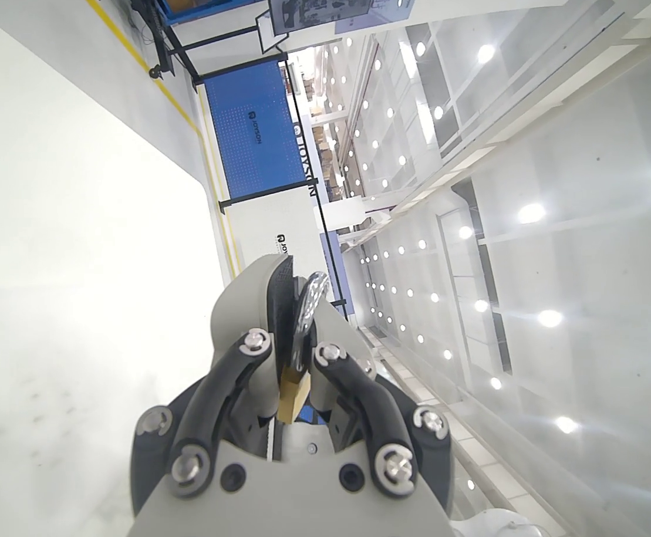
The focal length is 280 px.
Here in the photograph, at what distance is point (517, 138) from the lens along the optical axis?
235.55 inches

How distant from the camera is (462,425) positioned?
7209 mm

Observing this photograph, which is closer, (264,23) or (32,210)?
(32,210)

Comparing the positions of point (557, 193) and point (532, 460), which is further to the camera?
point (532, 460)

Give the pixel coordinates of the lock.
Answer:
(293, 397)

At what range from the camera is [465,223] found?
286.17 inches

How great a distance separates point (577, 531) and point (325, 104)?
11723 millimetres

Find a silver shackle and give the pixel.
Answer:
[306,308]

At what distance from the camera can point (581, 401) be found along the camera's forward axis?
5.188 meters

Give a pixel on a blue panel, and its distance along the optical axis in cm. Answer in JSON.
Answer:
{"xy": [250, 142], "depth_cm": 314.6}

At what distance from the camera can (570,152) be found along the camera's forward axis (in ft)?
16.911

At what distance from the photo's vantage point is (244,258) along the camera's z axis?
3.238 m

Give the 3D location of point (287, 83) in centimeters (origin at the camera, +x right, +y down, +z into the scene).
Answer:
(-48.6, -235.9, 360.1)

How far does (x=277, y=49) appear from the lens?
3039 millimetres

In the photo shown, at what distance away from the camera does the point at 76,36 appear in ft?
3.964

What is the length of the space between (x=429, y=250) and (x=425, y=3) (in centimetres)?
618.1

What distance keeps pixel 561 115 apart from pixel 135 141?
7083mm

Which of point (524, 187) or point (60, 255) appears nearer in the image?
point (60, 255)

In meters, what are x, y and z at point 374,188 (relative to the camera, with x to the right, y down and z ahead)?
(1.483, -2.459, 8.884)

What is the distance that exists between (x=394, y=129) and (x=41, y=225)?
864.0 centimetres
